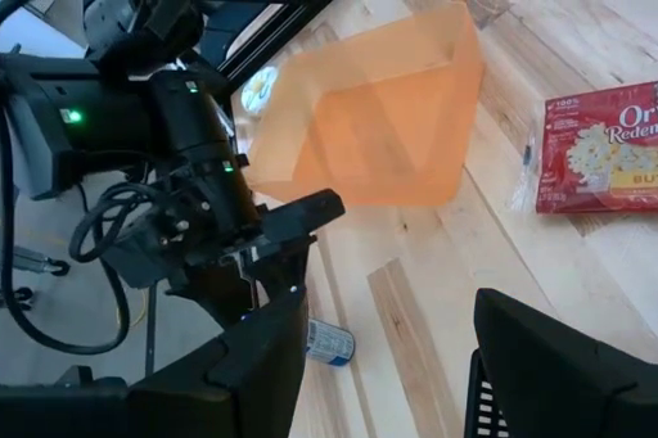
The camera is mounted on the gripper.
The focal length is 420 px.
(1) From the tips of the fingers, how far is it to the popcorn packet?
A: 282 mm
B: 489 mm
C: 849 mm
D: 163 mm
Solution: A
